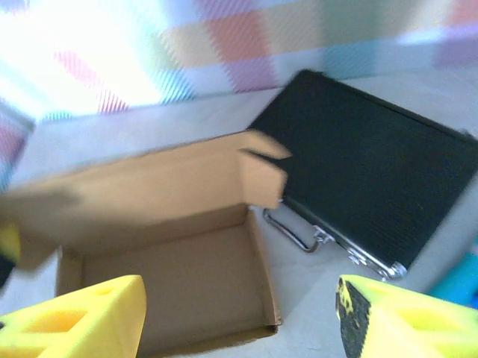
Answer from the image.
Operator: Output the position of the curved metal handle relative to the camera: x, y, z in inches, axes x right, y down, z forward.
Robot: (3.6, 3.6, 17.0)
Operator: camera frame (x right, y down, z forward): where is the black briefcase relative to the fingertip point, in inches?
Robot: (7.2, -1.8, 11.3)
